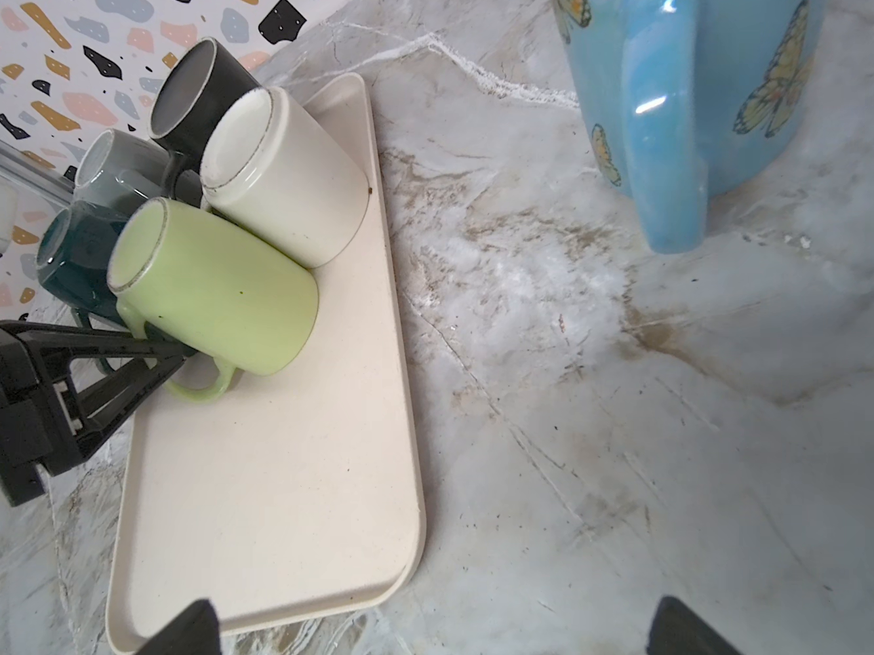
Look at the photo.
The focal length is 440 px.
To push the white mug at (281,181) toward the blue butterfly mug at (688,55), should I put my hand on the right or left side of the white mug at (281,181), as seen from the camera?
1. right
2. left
2
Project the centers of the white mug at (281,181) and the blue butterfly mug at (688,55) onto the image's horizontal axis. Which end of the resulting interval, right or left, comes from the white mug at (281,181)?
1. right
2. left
2
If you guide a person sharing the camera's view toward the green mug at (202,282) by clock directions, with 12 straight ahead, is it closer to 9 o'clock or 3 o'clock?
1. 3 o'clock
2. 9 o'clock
2
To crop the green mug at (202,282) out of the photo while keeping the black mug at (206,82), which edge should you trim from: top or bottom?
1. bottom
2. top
1
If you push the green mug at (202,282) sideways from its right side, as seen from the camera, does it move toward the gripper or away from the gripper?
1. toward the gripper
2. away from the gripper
2
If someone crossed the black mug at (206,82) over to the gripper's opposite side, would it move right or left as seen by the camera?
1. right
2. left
1
